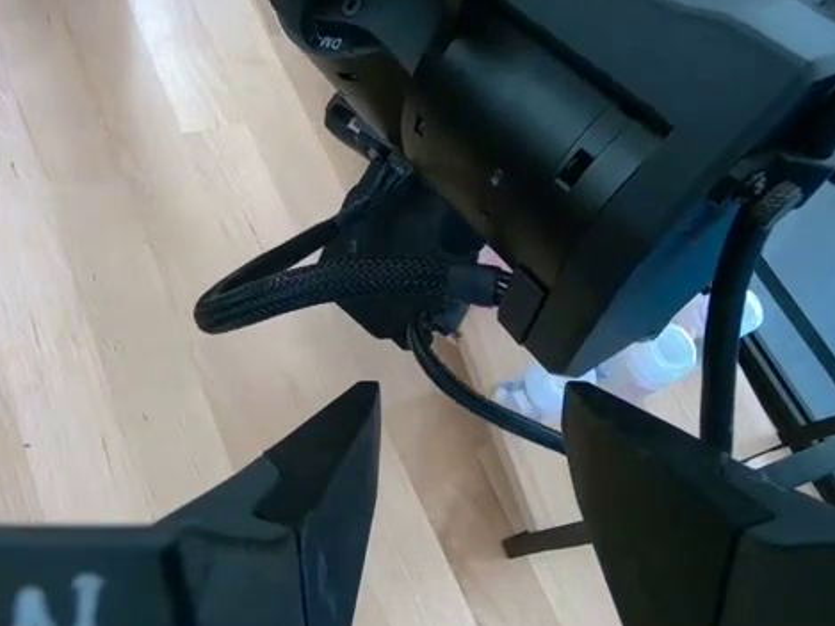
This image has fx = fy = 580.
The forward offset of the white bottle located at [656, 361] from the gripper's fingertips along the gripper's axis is 188 mm.
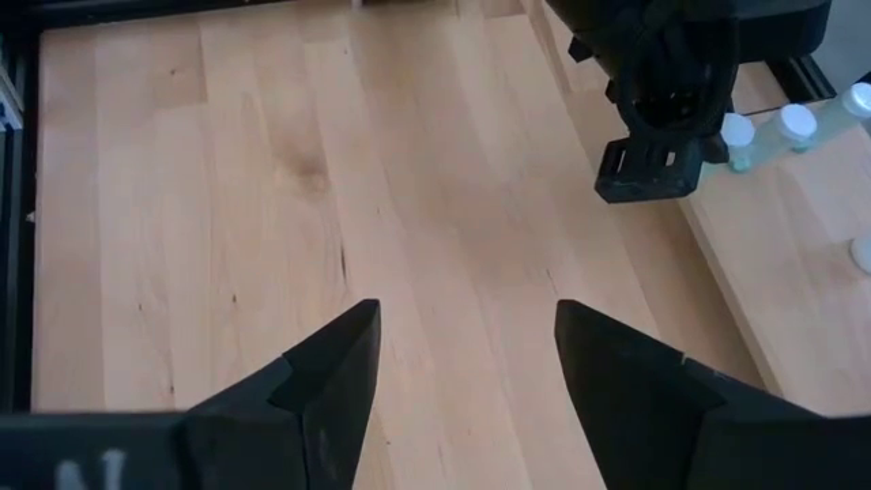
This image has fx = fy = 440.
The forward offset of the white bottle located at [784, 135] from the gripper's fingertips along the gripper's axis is 229 mm.
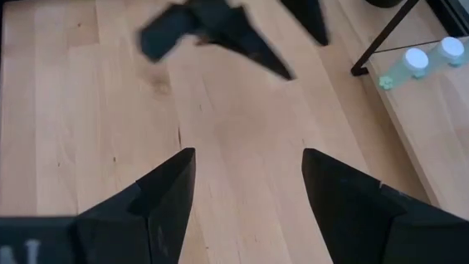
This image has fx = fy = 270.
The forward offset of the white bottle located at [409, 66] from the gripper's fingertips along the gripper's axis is 211 mm.
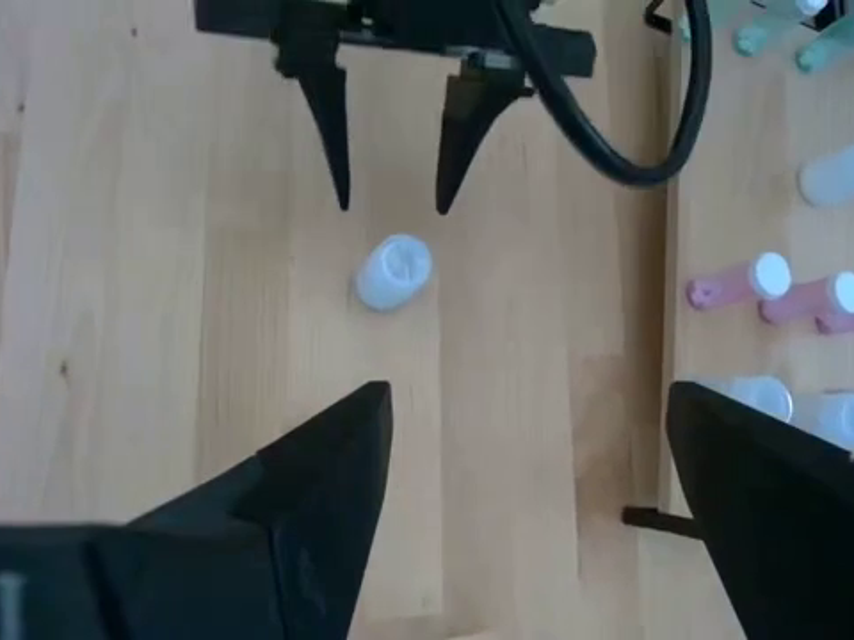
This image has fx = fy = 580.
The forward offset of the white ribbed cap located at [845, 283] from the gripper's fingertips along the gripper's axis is 244 mm.
